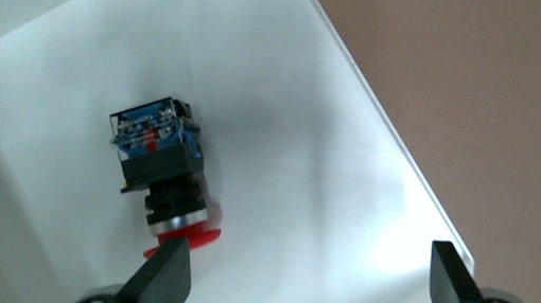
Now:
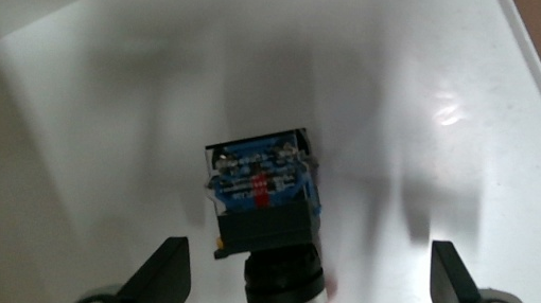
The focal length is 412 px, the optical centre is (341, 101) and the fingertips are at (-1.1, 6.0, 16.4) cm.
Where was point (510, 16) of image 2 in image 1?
[322, 13]
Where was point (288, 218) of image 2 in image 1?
[169, 156]
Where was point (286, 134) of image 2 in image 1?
[166, 100]
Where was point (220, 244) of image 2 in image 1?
[125, 183]
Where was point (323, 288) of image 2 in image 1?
[203, 207]
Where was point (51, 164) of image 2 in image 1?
out of view
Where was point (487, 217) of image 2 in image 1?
[323, 152]
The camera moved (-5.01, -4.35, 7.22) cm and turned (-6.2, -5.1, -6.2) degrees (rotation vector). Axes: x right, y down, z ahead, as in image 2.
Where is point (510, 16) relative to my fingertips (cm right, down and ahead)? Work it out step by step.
Match in image 1: (322, 13)
Lens distortion: small
Without the rotation = (322, 13) rotated by (6.2, 5.1, 6.2) degrees = (371, -35)
Disparity in x = 371 - 510 = -139 px
Pixels from centre = 371 - 341 = 30 px
Depth = (focal length * move right - pixels from centre * move ahead) / disparity = (412 * (-5.01) - 30 * 7.22) / (-139) = (-2064.12 - 216.6) / (-139) = -2280.72 / (-139) = 16.4 cm
Right of the camera = (x - centre x) * depth / focal length = (510 - 341) * 16.4 / 412 = 6.7 cm
Down from the camera = (y - centre y) * depth / focal length = (16 - 101) * 16.4 / 412 = -3.4 cm
Offset = (right, down, depth) - fingertips = (6.7, -3.4, 16.4) - (-1.1, 6.0, 16.4) = (7.8, -9.4, 0.0) cm
Is that point where the fingertips would close? no
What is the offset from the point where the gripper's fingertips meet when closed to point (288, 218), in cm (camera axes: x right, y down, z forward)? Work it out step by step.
Match in image 1: (169, 156)
Lens distortion: small
Without the rotation = (169, 156) rotated by (6.2, 5.1, 6.2) degrees = (209, 94)
Disparity in y = 94 - 218 = -124 px
Pixels from centre = 94 - 101 = -7 px
Depth = (focal length * move down - pixels from centre * move ahead) / disparity = (412 * (-4.35) - (-7) * 7.22) / (-124) = (-1792.2 - (-50.54)) / (-124) = -1741.66 / (-124) = 14.0 cm
Right of the camera = (x - centre x) * depth / focal length = (288 - 341) * 14.0 / 412 = -1.8 cm
Down from the camera = (y - centre y) * depth / focal length = (218 - 101) * 14.0 / 412 = 4.0 cm
Offset = (right, down, depth) - fingertips = (-1.8, 4.0, 14.0) - (-1.1, 6.0, 16.4) = (-0.7, -2.0, -2.4) cm
Is that point where the fingertips would close? no
